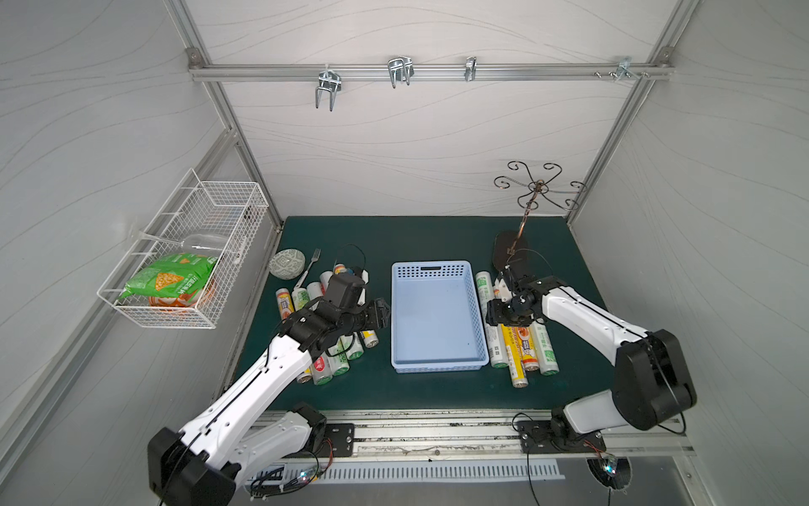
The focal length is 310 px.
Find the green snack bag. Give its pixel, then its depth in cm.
(175, 279), 55.0 cm
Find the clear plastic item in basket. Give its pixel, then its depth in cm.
(205, 244), 63.7 cm
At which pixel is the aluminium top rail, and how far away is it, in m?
(395, 73), 0.771 m
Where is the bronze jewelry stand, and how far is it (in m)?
(510, 246), 1.096 m
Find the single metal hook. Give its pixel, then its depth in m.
(470, 74), 0.794 m
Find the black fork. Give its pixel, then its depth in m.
(317, 252), 1.114 m
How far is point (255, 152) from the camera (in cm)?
102.4
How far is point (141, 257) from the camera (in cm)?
61.0
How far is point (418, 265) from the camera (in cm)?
100.6
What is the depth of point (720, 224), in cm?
66.8
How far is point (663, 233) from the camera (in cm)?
82.5
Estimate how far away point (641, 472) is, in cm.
72.1
